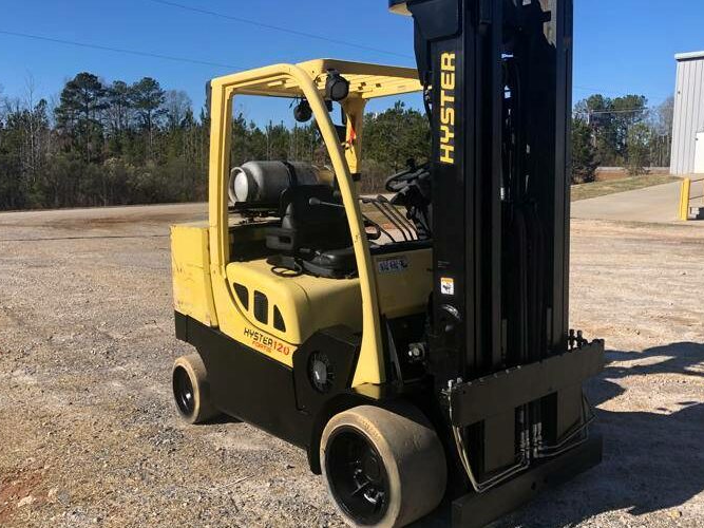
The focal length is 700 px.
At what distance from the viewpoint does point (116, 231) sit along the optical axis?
21.5 m

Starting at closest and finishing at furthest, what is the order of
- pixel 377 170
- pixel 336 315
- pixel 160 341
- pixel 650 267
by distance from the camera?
1. pixel 336 315
2. pixel 160 341
3. pixel 377 170
4. pixel 650 267

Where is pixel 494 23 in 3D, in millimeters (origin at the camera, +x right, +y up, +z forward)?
(686, 1156, 3340)

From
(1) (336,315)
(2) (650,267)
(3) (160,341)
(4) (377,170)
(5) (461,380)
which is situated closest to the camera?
(5) (461,380)

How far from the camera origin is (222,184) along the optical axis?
173 inches

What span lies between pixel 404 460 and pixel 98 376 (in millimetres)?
4199

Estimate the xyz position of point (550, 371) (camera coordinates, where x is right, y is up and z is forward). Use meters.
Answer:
(1.04, -0.56, 3.65)

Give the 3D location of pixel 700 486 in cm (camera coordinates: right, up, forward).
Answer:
(208, -133, 413)

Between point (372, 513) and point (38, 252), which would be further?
point (38, 252)

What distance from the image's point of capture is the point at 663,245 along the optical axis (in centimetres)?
1688

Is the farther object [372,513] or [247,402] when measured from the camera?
[247,402]

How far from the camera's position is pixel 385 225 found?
4739 millimetres

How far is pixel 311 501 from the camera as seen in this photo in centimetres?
401

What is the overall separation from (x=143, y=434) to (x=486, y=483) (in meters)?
2.75

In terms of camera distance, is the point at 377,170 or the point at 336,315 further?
the point at 377,170

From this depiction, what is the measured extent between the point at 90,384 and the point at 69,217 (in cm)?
2143

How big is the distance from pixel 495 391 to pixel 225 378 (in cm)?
208

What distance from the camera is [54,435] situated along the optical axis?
16.7ft

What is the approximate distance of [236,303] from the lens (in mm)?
4441

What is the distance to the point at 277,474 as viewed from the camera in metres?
4.37

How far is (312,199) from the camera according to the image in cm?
429

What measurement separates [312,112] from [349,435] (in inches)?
67.5

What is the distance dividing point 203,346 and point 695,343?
5403mm
